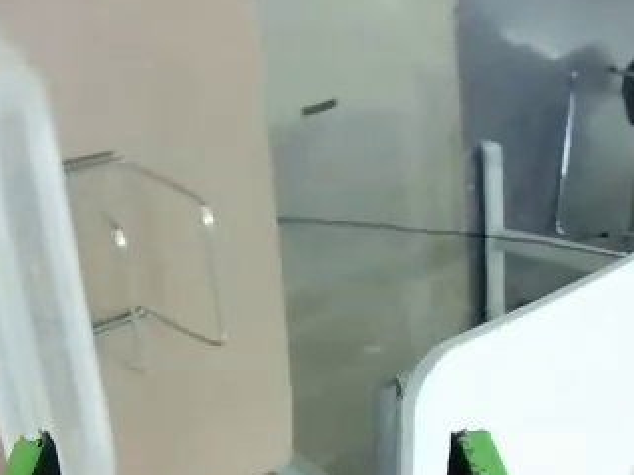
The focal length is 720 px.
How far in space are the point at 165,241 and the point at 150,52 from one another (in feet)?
0.309

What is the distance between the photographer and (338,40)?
1.338 meters

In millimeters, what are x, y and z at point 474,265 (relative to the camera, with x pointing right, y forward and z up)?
(350, 1588, -61)

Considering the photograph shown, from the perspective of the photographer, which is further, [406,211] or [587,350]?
[406,211]

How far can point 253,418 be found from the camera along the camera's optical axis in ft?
1.296

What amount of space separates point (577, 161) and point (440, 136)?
44.8 cm

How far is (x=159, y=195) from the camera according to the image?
35.0 centimetres

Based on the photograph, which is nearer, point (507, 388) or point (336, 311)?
point (507, 388)

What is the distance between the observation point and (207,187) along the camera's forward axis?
0.362m

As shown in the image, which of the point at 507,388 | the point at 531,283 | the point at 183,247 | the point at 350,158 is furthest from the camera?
the point at 531,283

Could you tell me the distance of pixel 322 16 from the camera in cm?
131.2

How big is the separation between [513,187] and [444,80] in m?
0.312

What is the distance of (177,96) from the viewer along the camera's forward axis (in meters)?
0.347

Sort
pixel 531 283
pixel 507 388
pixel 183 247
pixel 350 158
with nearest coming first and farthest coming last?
pixel 183 247
pixel 507 388
pixel 350 158
pixel 531 283

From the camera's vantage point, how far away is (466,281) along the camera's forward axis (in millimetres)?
1586

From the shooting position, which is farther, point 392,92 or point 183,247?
point 392,92

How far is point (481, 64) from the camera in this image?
151.4 cm

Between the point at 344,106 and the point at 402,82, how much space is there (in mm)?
144

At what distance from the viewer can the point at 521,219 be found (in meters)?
1.643

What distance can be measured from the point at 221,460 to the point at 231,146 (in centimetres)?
17.3

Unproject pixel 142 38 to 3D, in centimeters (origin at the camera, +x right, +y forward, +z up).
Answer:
(-8.3, 33.4, 9.7)

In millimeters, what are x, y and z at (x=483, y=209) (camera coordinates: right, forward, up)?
(371, 1578, 60)
